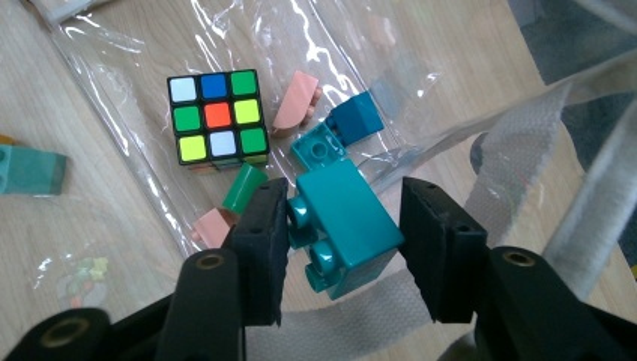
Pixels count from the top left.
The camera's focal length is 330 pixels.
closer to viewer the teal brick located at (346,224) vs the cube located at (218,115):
The teal brick.
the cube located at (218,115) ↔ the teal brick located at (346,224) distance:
5.6 inches.
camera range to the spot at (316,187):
3.8 inches.
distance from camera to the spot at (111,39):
9.8 inches.
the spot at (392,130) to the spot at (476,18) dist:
5.6 inches.
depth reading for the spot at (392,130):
11.2 inches.
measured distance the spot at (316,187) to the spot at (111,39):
9.7 inches.
